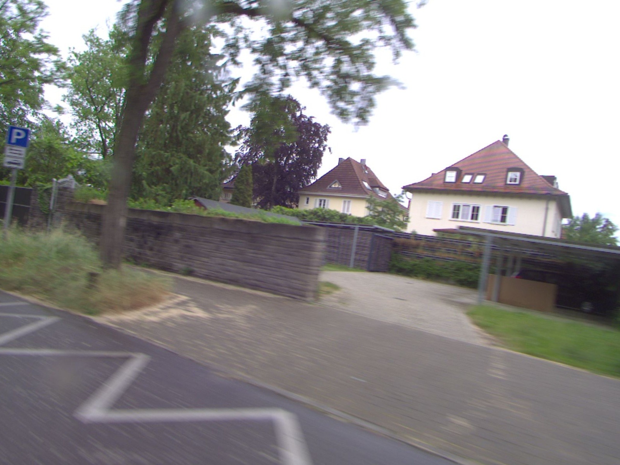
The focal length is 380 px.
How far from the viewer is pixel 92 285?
243 inches

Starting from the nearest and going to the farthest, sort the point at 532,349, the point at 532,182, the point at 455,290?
the point at 532,349 < the point at 455,290 < the point at 532,182

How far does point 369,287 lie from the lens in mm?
14063

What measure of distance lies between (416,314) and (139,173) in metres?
21.0

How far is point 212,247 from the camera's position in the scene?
10.1m

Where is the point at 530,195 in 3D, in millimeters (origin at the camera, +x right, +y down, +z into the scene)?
(18393, -2913, 32737)

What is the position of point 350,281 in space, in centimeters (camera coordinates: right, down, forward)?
(157, 186, 1488)

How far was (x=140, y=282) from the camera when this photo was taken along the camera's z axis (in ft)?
22.6

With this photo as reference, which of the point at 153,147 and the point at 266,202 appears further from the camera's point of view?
the point at 266,202

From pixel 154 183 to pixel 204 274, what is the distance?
16658 mm

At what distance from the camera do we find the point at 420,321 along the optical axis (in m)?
8.45

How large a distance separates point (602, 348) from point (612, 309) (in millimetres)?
13135

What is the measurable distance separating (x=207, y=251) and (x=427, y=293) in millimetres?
8989

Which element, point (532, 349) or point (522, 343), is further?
point (522, 343)

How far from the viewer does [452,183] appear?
37025mm

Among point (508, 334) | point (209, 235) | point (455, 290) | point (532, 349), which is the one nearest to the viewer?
point (532, 349)

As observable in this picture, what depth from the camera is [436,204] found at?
122ft

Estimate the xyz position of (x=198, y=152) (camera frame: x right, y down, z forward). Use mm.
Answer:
(-8131, -5543, 27610)

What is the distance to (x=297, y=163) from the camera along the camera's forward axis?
46615mm

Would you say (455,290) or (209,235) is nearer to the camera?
(209,235)

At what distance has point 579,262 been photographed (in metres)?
18.9

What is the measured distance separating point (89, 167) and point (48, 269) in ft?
46.5

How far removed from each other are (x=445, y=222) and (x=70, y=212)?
31344mm
